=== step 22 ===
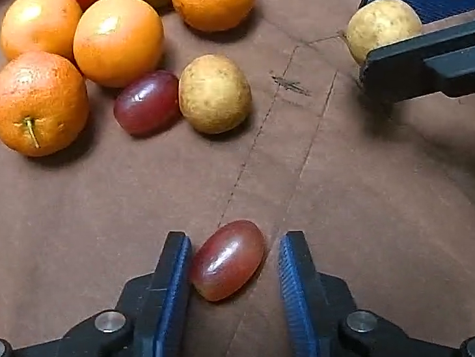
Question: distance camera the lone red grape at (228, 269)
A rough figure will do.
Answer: 13 cm

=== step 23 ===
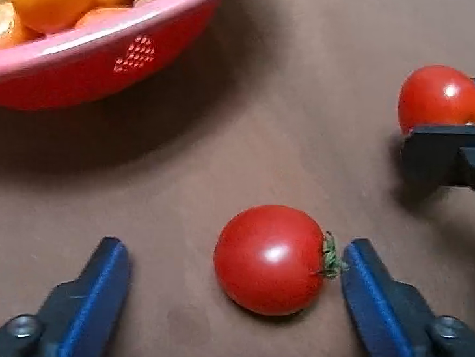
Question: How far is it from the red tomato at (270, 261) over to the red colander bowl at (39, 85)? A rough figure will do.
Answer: 10 cm

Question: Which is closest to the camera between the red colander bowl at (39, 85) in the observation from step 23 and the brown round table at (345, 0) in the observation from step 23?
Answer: the red colander bowl

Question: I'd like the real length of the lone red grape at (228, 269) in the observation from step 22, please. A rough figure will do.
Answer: 3 cm

